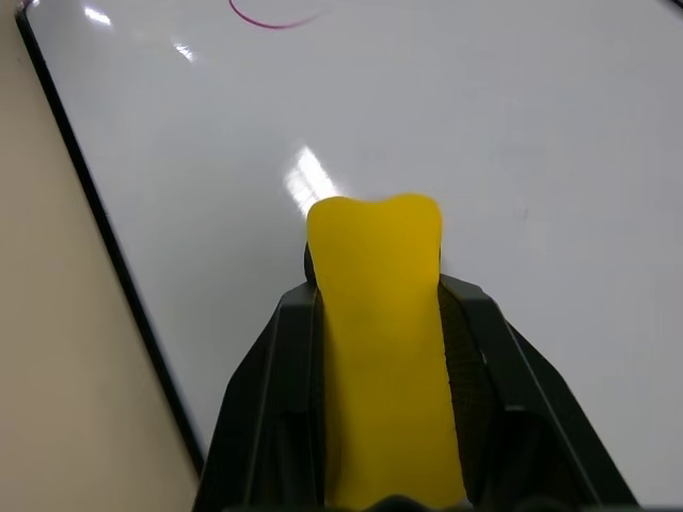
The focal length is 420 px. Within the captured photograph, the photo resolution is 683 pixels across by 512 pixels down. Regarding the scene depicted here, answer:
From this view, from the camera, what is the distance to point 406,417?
8.0 centimetres

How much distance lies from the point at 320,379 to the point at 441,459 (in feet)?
0.10

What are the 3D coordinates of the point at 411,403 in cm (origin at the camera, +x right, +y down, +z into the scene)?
(1.5, 2.9, 8.2)

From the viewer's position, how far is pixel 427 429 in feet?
0.26

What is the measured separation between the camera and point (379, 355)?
0.09 metres

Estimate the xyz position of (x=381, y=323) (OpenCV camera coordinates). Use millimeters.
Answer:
(9, 14, 88)

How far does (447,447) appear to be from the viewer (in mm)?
79

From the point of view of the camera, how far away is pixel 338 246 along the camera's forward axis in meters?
0.09

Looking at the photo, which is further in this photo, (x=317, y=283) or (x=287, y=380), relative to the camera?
(x=317, y=283)

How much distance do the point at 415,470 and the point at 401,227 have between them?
5.0 cm

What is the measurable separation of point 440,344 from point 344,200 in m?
0.04

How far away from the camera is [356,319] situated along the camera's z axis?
0.09m

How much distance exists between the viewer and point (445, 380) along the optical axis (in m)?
0.08

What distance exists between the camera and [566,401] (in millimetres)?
63

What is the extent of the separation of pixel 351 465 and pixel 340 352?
0.069 ft

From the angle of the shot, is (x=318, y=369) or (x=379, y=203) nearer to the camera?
(x=318, y=369)

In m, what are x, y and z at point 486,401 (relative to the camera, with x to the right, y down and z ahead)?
(0.023, 0.023, 0.065)

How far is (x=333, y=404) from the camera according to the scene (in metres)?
0.08

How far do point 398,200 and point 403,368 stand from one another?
0.129ft

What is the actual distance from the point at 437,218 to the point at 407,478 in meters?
0.06
